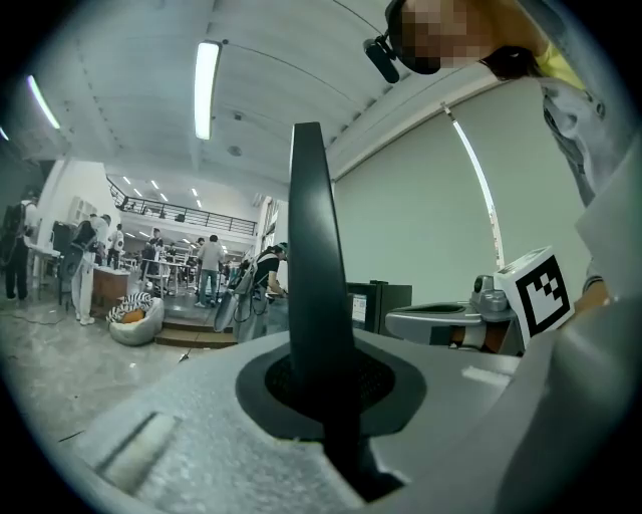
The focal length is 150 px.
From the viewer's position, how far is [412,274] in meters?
1.111

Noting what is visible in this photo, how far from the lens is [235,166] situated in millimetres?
2326

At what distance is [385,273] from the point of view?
1.329 m

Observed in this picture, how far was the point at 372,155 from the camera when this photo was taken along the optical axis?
5.383 feet

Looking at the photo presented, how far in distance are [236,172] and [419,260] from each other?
10.329ft

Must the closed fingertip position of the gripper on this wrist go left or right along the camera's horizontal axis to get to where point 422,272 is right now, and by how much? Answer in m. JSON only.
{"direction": "right", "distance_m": 0.765}

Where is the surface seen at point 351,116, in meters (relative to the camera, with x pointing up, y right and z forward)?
(1.631, 0.351, 1.439)

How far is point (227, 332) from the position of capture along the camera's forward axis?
6.073ft

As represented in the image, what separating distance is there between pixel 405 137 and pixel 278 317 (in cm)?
238.5

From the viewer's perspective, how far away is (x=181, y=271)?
4087 millimetres

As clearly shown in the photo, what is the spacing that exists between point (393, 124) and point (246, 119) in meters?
1.768

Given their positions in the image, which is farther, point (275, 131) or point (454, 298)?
point (275, 131)

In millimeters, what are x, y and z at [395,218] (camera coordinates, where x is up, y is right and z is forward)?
(324, 682, 1312)

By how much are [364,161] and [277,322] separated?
2229 millimetres

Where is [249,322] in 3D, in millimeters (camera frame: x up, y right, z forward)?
(-710, -742, 1382)

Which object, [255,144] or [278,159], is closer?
[255,144]

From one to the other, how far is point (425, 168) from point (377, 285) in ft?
4.028

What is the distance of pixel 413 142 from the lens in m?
1.168

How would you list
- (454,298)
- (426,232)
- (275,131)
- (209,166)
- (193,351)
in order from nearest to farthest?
(454,298)
(426,232)
(193,351)
(275,131)
(209,166)

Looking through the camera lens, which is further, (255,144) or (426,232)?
(255,144)

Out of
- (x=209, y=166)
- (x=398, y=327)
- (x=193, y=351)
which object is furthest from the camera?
(x=209, y=166)

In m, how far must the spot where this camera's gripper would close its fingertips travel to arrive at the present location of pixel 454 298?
1.142

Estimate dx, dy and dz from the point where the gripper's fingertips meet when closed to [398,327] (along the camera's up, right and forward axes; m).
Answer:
(-0.042, 0.090, 0.061)

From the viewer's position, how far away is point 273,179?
2.780m

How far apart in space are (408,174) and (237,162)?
2651 millimetres

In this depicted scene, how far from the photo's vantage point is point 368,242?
1.563 m

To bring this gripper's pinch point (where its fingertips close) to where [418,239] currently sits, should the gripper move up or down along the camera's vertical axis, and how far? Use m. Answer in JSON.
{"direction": "up", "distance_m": 0.164}
